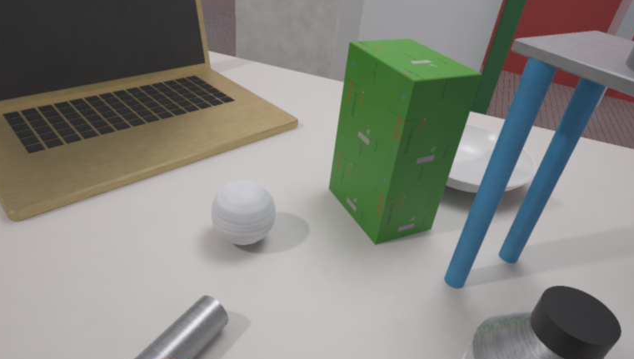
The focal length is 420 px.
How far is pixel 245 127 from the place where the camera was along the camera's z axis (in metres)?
0.540

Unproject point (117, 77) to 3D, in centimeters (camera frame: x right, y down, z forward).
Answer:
(-29.0, -14.7, 60.2)

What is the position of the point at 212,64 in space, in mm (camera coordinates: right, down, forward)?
(-186, -205, 748)

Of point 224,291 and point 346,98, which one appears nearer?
point 224,291

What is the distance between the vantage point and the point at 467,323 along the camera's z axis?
1.093 feet

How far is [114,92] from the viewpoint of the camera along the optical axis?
0.583m

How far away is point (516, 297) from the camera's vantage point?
36.1cm

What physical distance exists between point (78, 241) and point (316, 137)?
30.7 centimetres

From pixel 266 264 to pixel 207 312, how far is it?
8.5 centimetres

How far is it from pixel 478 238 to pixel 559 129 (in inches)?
4.05

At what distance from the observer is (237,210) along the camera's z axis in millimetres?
344

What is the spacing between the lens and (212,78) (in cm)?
66.2

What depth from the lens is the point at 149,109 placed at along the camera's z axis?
0.554m

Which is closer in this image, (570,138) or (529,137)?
(570,138)

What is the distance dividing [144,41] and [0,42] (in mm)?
177

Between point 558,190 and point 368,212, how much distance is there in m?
0.265

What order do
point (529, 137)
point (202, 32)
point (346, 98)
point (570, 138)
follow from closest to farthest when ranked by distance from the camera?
point (570, 138)
point (346, 98)
point (529, 137)
point (202, 32)

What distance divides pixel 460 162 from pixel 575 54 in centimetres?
29.5

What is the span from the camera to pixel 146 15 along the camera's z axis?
60.7cm

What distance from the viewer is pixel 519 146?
28.5cm

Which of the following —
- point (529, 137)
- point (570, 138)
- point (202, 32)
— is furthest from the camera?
point (202, 32)

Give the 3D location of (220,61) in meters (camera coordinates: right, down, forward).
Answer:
(-0.177, -0.216, 0.766)

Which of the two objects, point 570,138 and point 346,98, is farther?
point 346,98
